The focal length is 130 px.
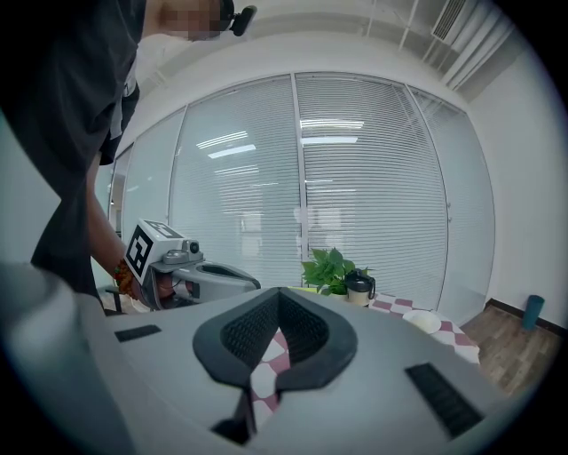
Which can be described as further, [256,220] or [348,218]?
[256,220]

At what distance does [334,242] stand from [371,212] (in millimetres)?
288

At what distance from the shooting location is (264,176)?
82.0 cm

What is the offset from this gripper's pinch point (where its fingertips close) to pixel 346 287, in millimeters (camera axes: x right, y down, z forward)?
(250, 186, 348)

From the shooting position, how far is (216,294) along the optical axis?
5.22 inches

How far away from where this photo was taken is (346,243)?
2.400 ft

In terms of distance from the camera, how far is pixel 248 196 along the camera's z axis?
0.833m

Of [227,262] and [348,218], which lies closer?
[348,218]

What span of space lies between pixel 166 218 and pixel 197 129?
2.717 ft

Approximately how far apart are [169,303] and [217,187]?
88.0cm

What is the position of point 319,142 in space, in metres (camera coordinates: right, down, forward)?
(0.232, -0.525, 0.764)

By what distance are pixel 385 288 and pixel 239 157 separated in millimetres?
1303

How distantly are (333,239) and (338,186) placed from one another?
31.6 centimetres

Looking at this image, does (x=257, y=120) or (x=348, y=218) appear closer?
(x=348, y=218)

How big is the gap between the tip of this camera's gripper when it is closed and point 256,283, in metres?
0.058

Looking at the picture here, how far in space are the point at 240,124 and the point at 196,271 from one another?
1.106m

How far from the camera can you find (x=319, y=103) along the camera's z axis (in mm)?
767

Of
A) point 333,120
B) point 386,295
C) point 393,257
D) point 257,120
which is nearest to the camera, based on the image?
point 386,295

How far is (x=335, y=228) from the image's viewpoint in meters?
0.744

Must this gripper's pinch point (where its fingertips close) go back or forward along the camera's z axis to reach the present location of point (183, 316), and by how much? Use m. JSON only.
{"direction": "back", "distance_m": 0.054}

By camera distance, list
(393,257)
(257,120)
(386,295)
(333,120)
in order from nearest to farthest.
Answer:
(386,295) → (393,257) → (333,120) → (257,120)

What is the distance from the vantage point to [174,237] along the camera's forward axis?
168 millimetres

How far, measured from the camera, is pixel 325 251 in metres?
0.520

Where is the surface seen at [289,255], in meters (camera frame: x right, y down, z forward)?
(0.042, 0.184, 0.788)

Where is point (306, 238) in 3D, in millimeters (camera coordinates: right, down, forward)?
(137, 80, 761)

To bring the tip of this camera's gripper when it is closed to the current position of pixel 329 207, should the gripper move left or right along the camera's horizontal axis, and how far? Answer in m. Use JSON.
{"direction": "right", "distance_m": 0.279}

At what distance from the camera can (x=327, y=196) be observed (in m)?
0.753
